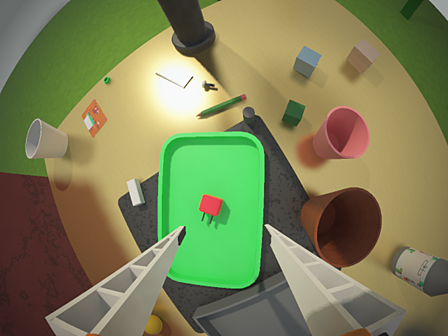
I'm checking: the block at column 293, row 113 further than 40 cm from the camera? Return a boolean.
false
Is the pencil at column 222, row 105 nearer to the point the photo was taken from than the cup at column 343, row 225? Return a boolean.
false
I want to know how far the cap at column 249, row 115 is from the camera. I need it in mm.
270
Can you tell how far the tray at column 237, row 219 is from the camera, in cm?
28.2
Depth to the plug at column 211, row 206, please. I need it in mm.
265
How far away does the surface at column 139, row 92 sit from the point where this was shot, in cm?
33.4
